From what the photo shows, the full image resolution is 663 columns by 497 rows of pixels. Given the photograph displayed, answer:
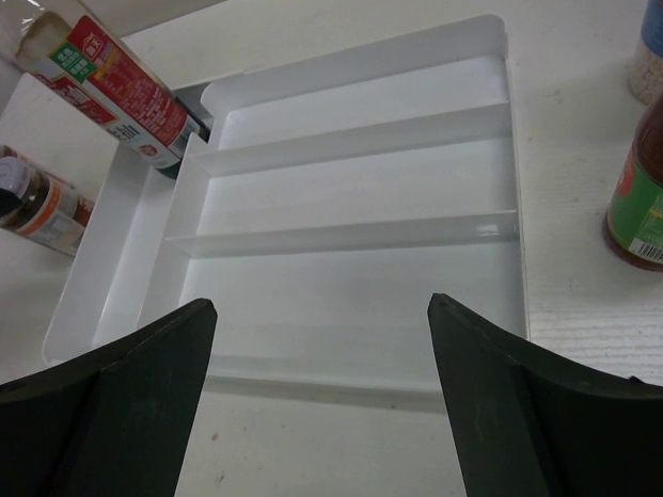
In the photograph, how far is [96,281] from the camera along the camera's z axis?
0.377 m

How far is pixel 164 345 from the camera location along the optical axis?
0.106 metres

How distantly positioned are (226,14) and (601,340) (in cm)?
52.0

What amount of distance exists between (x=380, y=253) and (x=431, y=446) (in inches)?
4.96

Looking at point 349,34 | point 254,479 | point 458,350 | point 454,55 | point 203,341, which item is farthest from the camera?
point 349,34

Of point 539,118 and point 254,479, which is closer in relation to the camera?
point 254,479

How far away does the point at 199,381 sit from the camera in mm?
130

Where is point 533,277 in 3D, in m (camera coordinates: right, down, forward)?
(0.121, 0.018, 0.250)

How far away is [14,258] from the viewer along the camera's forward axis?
478mm

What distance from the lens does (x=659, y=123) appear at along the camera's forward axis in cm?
15.7

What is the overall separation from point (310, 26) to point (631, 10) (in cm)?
28.1

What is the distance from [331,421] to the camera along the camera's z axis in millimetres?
263

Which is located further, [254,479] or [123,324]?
[123,324]

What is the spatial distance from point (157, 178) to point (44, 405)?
399 mm

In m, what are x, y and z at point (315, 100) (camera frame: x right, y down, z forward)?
(-0.014, -0.133, 0.379)

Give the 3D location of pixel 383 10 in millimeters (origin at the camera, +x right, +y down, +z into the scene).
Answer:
(50, -229, 400)

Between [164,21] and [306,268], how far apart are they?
1.529ft

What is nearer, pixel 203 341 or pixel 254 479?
pixel 203 341

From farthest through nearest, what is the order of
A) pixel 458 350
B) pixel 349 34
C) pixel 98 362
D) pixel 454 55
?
pixel 349 34, pixel 454 55, pixel 458 350, pixel 98 362

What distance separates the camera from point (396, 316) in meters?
0.272

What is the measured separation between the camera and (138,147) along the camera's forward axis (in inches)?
14.09

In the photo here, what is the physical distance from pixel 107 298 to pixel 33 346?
0.326 ft

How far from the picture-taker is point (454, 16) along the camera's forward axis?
36.1cm
